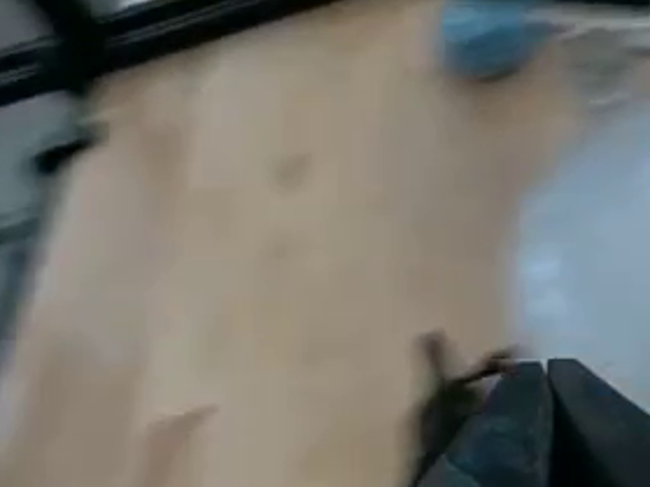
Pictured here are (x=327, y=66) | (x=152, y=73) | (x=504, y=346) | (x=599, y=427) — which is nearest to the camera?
(x=599, y=427)

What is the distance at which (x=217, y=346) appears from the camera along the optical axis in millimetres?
413

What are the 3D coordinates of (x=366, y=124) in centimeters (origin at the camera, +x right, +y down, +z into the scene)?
(2.9, -7.7, 50.0)

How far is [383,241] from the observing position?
42.0 centimetres

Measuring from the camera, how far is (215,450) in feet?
1.199

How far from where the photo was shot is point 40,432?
0.419m

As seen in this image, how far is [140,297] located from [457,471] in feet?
1.349

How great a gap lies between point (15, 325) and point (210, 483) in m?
0.194

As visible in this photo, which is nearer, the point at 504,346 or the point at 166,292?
the point at 504,346

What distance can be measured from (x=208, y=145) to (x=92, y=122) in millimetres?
128

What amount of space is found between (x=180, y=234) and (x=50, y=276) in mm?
87

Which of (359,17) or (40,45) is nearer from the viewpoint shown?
(359,17)

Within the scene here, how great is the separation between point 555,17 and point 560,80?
2.42 inches

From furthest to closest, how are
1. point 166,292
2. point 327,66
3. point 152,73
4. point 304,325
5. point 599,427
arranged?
point 152,73, point 327,66, point 166,292, point 304,325, point 599,427

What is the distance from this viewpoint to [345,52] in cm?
57.2

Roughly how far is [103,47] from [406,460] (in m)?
0.492

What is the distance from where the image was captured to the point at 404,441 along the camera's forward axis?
12.89 inches

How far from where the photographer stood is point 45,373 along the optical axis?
44.9 cm

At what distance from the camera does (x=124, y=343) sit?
0.441 m

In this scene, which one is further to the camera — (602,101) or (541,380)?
(602,101)

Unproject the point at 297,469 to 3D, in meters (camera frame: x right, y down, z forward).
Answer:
(-0.011, 0.100, 0.341)

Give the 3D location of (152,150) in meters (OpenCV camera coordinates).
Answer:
(-0.116, -0.065, 0.570)

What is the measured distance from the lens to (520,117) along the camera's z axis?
0.446 meters
